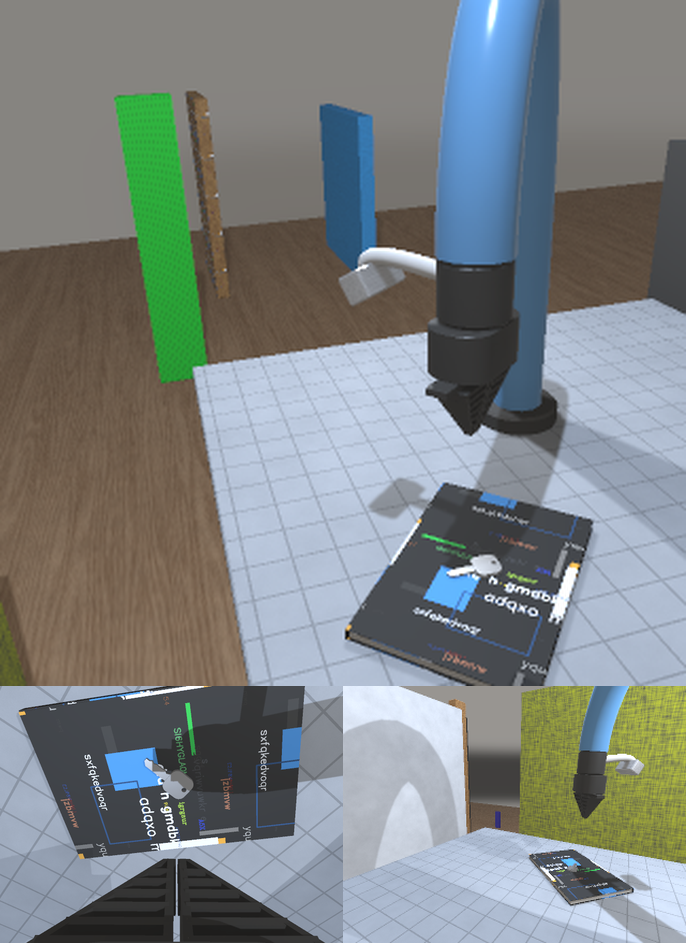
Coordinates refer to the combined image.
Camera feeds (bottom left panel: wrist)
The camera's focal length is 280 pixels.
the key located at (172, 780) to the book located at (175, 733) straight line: 3.7 cm
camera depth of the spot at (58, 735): 21.5 cm
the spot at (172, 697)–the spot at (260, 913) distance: 16.0 cm
